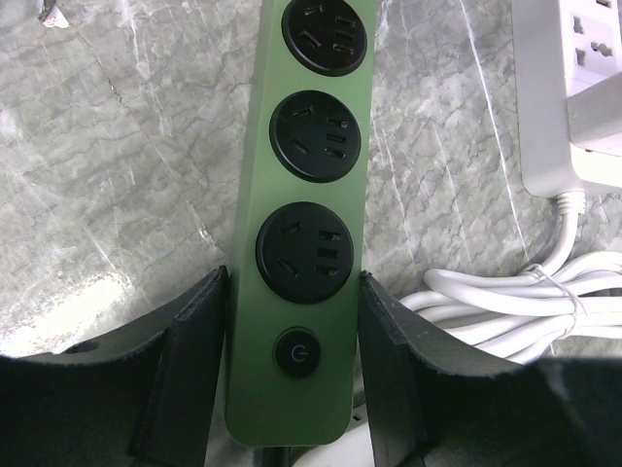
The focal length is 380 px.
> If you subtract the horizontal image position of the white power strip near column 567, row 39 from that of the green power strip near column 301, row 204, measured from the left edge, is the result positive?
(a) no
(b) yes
(a) no
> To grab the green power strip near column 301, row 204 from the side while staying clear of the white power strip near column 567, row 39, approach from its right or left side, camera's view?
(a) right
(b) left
(b) left
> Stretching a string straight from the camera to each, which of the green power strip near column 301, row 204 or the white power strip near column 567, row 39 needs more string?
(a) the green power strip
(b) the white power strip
(b) the white power strip
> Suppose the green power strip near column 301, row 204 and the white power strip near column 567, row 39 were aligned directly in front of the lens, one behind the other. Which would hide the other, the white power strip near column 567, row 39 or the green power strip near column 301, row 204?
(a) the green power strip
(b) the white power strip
(a) the green power strip
